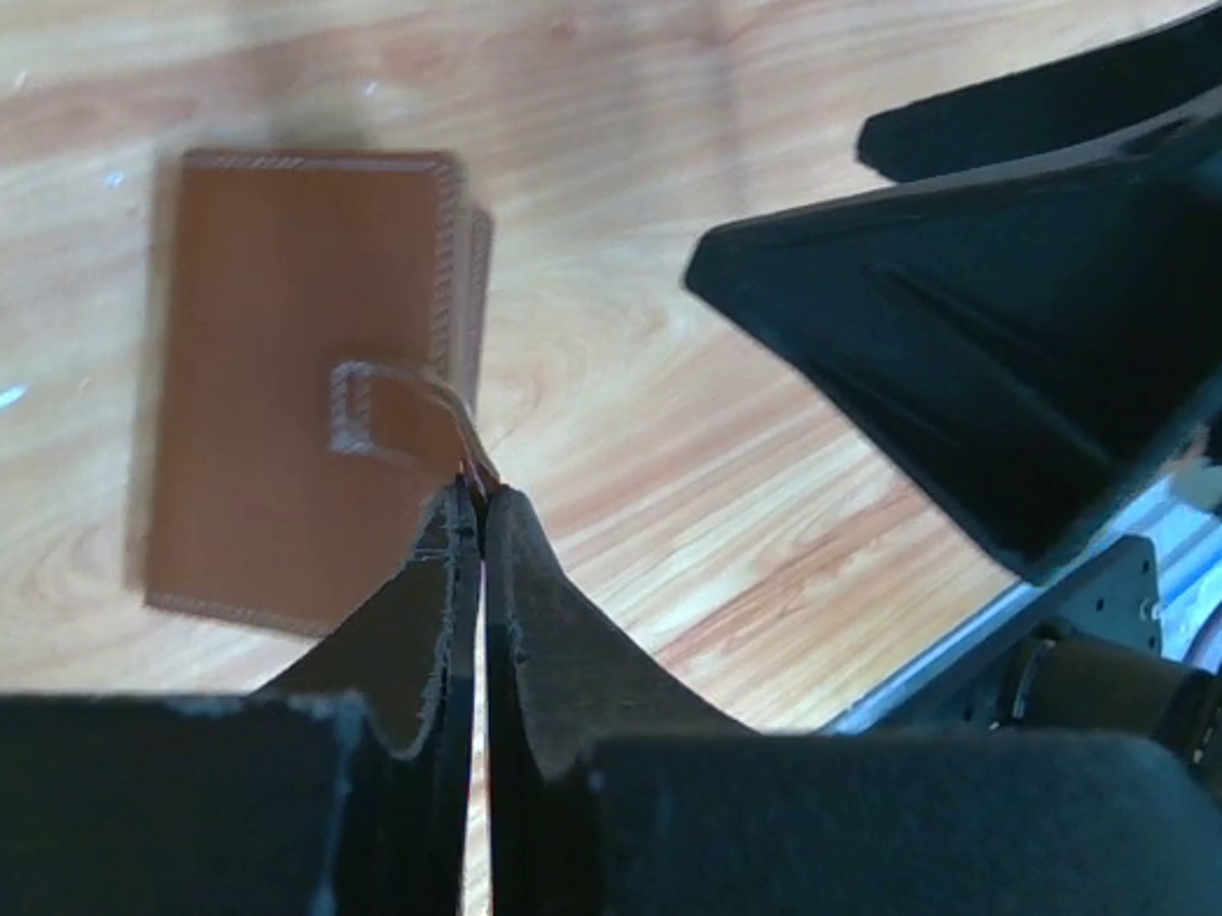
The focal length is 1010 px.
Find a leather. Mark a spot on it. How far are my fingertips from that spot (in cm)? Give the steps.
Where the fingertips would meet: at (480, 509), depth: about 14.9 cm
Leather: at (330, 246), depth: about 22.1 cm
Forward = object depth - fingertip depth = 22.1 - 14.9 = 7.2 cm
Right of the fingertips: about -3.4 cm
Down from the fingertips: about -4.9 cm
Total distance = sqrt(forward^2 + right^2 + down^2) = sqrt(7.2^2 + (-3.4)^2 + (-4.9)^2) = 9.3 cm
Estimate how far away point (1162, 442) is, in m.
0.136
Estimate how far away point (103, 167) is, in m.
0.226
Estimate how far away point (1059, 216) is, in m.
0.140
